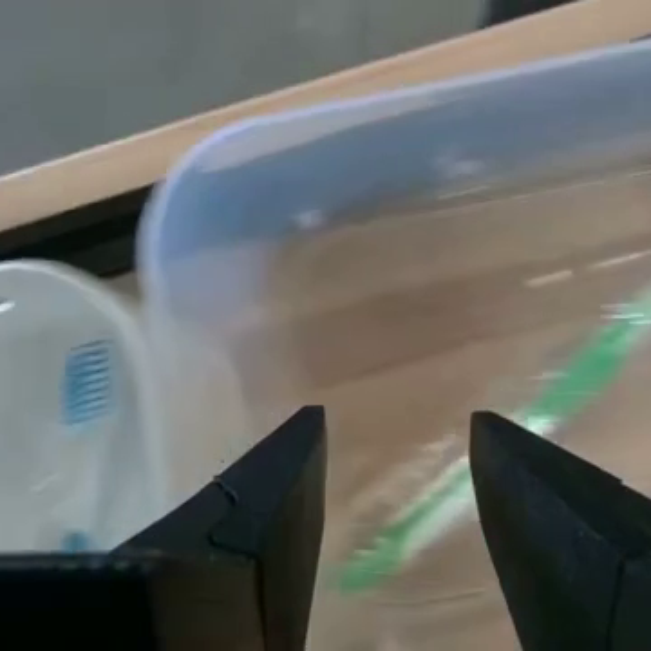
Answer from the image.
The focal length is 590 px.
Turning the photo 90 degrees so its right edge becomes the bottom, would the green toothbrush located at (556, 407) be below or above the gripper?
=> below
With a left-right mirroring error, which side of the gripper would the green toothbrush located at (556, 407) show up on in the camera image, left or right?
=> left
